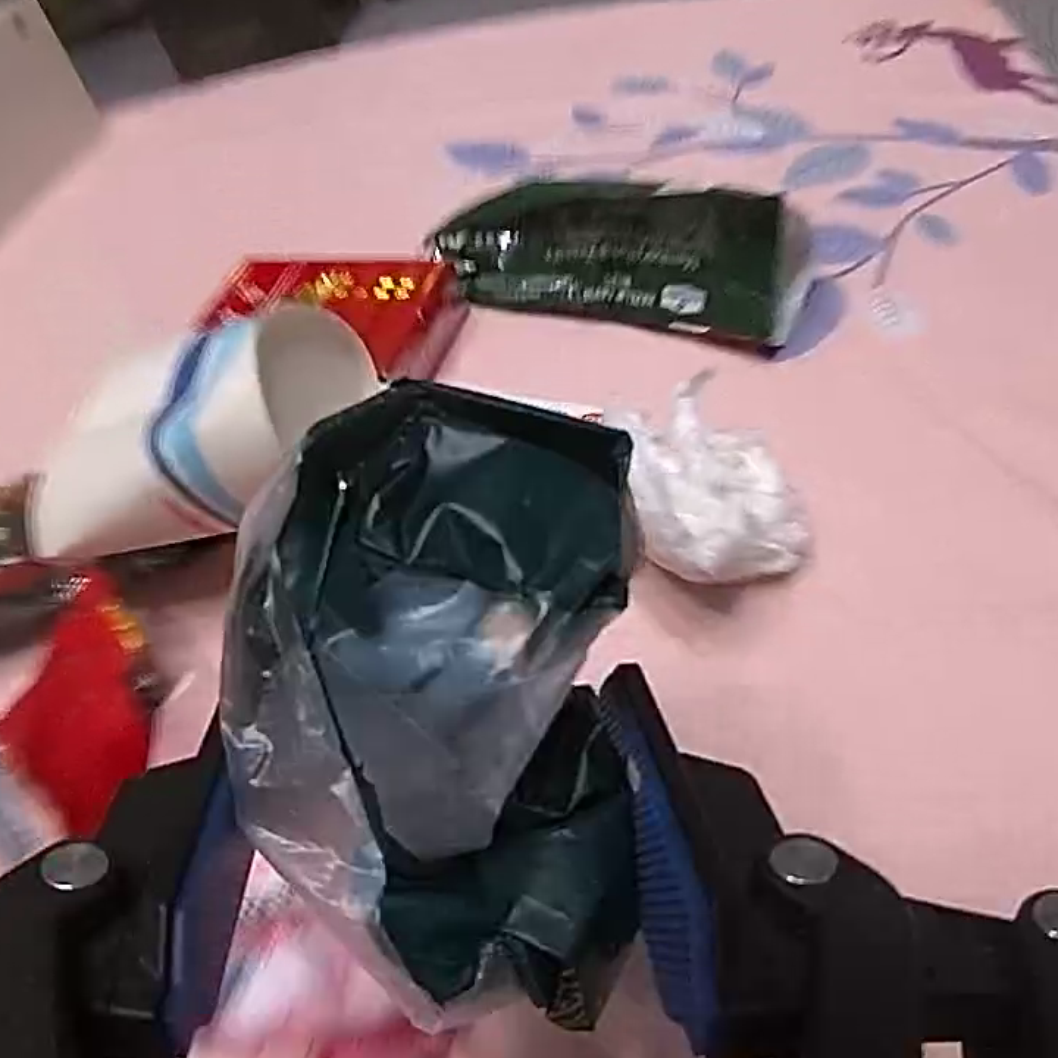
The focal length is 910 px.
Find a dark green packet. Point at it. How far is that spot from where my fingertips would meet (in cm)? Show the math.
Where the fingertips would meet: pixel (455, 712), depth ≈ 12.9 cm
Dark green packet: pixel (714, 262), depth ≈ 25.8 cm
Forward = object depth - fingertip depth = 25.8 - 12.9 = 12.9 cm
Right of the fingertips ≈ 7.9 cm
Down from the fingertips ≈ -9.6 cm
Total distance = √(forward² + right² + down²) = √(12.9² + 7.9² + (-9.6)²) = 17.9 cm
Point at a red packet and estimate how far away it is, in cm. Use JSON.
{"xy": [403, 307], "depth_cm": 28.9}
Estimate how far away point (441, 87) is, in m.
0.44
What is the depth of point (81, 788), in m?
0.19
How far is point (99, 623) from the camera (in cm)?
21.7
